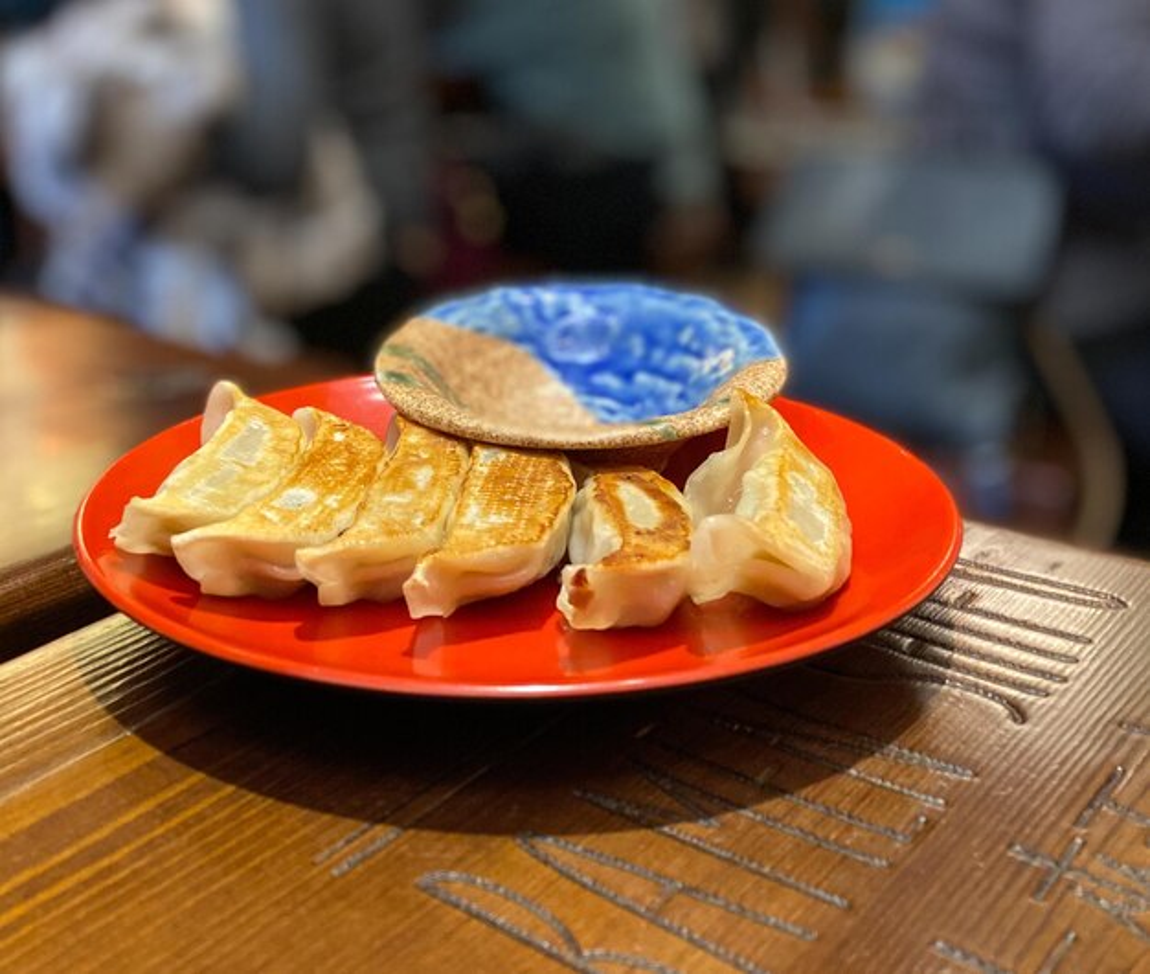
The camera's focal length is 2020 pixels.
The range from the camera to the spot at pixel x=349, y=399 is 57.0 cm.
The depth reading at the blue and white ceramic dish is 58.6 cm.
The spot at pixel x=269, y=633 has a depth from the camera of 45.2 cm.
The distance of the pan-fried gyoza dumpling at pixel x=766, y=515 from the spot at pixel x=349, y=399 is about 16.3 cm.
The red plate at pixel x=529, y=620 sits 46.1 cm from the camera.
